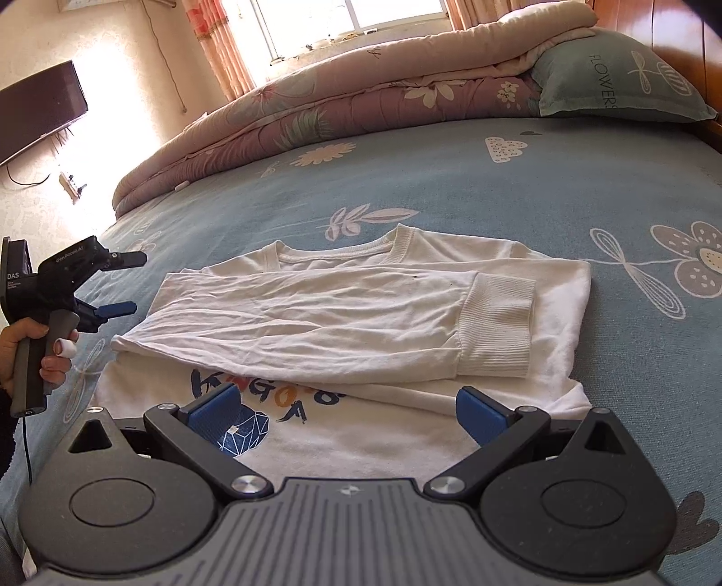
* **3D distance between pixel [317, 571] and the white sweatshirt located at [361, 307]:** 22.1 centimeters
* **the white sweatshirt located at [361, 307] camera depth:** 25.5 centimeters
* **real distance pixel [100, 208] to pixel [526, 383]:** 220.3 centimeters
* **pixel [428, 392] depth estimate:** 18.1 centimeters
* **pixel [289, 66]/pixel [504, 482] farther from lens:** Pixel [289, 66]
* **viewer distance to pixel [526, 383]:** 16.3 centimeters
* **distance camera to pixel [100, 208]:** 154.9 centimeters
